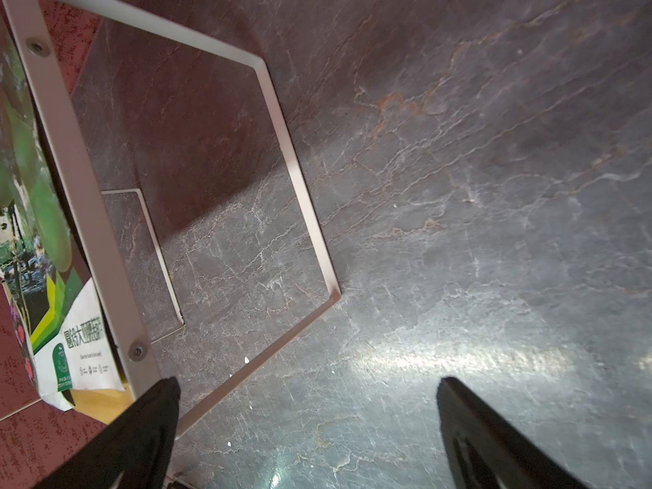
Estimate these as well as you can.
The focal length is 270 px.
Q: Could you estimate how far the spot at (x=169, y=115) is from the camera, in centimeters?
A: around 31.5cm
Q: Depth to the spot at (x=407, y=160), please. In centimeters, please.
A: around 19.1cm
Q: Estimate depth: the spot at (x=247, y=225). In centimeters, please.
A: around 28.4cm
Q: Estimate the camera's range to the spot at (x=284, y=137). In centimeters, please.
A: around 23.7cm
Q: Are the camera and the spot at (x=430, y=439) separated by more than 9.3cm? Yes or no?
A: yes
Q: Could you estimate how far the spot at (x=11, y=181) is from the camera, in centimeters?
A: around 13.5cm
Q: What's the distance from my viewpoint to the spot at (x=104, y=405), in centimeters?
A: around 13.3cm
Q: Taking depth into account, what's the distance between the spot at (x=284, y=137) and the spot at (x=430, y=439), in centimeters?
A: around 25.9cm
